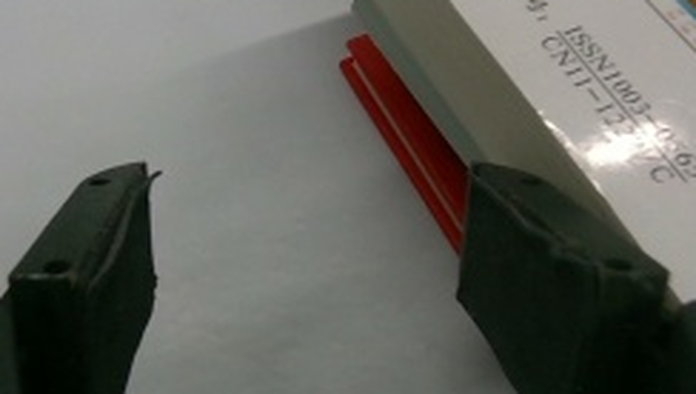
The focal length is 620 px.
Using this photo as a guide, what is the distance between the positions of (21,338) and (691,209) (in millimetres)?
97

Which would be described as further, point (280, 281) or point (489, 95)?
point (280, 281)

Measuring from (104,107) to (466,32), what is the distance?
0.328 ft

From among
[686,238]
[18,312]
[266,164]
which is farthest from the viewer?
[266,164]

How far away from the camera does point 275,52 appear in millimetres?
177

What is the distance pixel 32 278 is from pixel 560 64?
9.6cm

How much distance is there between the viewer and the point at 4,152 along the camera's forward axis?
155 mm

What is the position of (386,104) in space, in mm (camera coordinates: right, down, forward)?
(9, -24, 159)

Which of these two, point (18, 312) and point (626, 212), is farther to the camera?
point (626, 212)

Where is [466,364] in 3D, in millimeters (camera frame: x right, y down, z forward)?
(25, 36, 142)

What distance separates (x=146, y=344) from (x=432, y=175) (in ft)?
0.252

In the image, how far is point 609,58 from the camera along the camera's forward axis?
0.391ft

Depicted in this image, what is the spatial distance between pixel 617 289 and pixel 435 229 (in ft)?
0.276

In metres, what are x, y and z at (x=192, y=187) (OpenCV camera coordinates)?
(-0.040, -0.003, 0.155)

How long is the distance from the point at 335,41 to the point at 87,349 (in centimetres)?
13.1

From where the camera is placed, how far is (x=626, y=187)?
0.101 meters

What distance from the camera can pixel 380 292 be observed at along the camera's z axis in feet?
0.483

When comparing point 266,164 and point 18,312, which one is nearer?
point 18,312

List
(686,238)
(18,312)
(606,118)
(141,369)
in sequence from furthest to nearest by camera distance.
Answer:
1. (141,369)
2. (606,118)
3. (686,238)
4. (18,312)

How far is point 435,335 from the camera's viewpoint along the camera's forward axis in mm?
144

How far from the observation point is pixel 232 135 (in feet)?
0.535

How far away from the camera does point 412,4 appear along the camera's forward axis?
132mm

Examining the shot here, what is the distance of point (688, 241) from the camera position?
8.7 cm
